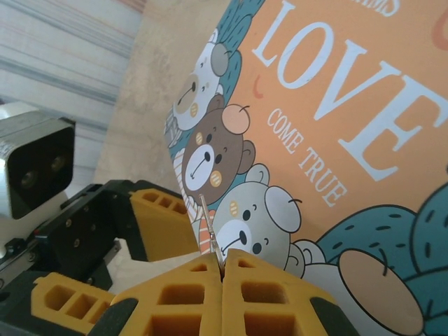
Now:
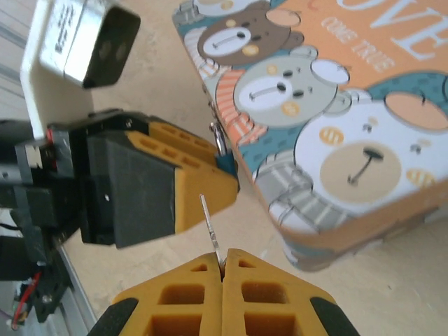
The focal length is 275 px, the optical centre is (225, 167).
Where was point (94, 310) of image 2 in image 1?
out of view
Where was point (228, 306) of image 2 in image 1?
on the gripper
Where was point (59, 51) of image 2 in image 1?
out of view
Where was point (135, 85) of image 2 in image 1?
[154, 117]
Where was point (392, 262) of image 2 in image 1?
out of view
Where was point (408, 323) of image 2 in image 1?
out of view
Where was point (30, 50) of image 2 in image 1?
out of view
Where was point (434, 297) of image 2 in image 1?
out of view
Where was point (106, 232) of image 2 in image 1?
moved
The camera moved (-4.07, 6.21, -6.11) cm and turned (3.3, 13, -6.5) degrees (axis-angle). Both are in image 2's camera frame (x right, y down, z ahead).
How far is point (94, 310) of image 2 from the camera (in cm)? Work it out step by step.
Match in image 1: out of view, so can't triangulate
Depth ~ 31.9 cm
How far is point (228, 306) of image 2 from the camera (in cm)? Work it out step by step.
Match in image 1: it moves with the camera, so can't triangulate
Depth ~ 6.1 cm
